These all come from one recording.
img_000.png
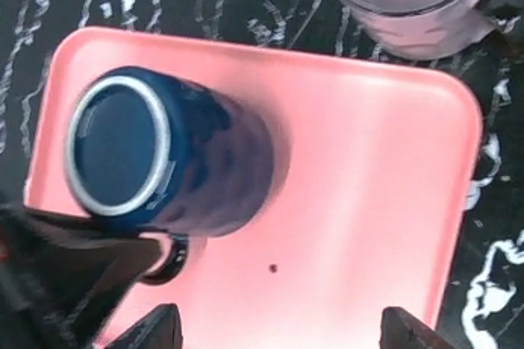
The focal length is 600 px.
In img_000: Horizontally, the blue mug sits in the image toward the left.
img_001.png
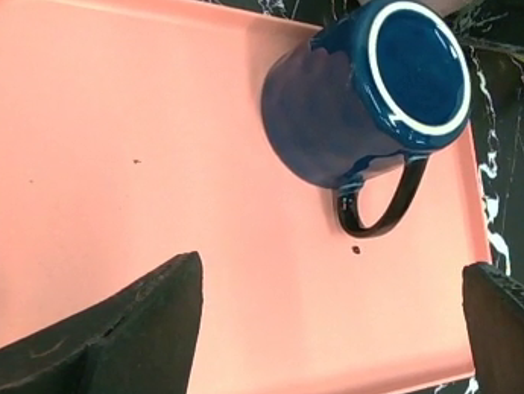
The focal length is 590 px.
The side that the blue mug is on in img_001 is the right.
